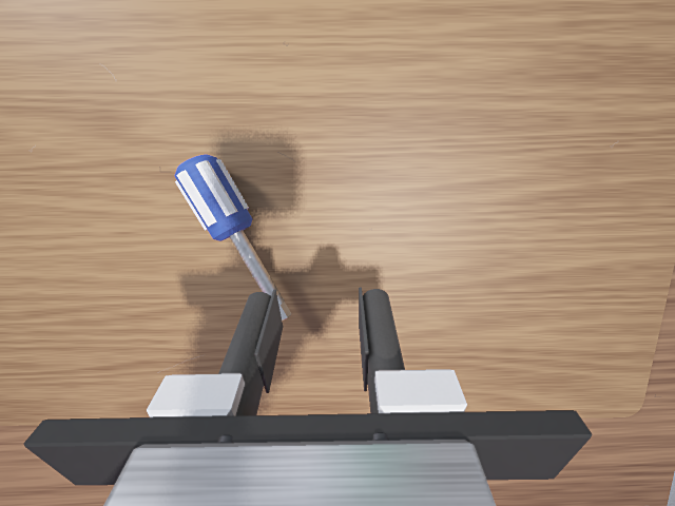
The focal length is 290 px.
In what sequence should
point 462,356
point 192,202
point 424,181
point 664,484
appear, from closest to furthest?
point 192,202, point 424,181, point 462,356, point 664,484

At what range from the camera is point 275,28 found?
0.549 ft

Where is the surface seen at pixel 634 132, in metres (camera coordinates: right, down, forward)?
(0.186, -0.076, 0.180)

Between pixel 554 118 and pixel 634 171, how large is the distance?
0.065 metres

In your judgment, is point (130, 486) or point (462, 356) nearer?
point (130, 486)

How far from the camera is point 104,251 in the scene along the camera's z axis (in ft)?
0.629

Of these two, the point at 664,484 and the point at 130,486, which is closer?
the point at 130,486

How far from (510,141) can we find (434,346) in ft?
0.477

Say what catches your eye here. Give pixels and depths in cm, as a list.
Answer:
- screwdriver [224, 213]: 16.2 cm

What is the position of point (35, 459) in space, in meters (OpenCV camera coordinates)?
(-0.236, 0.161, 0.224)

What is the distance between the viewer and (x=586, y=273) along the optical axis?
0.197 meters

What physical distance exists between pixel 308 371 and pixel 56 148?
21.9 cm

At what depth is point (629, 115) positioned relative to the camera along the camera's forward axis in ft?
0.584

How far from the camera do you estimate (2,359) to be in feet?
0.677

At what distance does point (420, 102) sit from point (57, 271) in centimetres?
26.2

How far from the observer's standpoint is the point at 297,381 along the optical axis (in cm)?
21.2

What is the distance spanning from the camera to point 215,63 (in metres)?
0.171

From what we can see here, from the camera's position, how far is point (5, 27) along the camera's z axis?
166 mm
